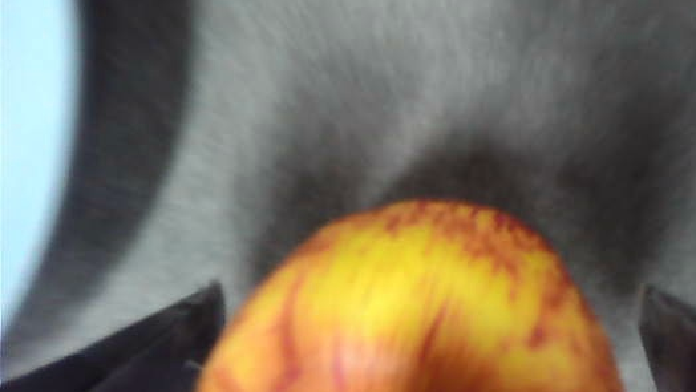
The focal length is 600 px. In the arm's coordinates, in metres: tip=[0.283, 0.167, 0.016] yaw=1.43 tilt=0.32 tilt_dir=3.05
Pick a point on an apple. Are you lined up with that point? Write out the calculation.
Apple: pixel (413, 362)
Going straight down, the gripper lands at: (435, 301)
Gap right in the image ~ -0.003 m
Gap up in the image ~ 0.006 m (measured parallel to the ground, though from here the point appears below the landing spot)
Image right, in the arm's axes = (cos(yaw), sin(yaw)) = (cos(1.43), sin(1.43)) = (0.140, 0.990)
Image up, in the arm's axes = (-sin(yaw), cos(yaw)) = (-0.990, 0.140)
Move = gap right * image right + gap up * image up = -0.003 * (0.140, 0.990) + 0.006 * (-0.990, 0.140) = (-0.006, -0.002) m
New position = tip + move = (0.283, 0.167) + (-0.006, -0.002) = (0.277, 0.165) m
Distance to move = sqrt((-0.006)**2 + (-0.002)**2) = 0.006 m
Lined up (within 0.02 m)? 0.006 < 0.02, so yes
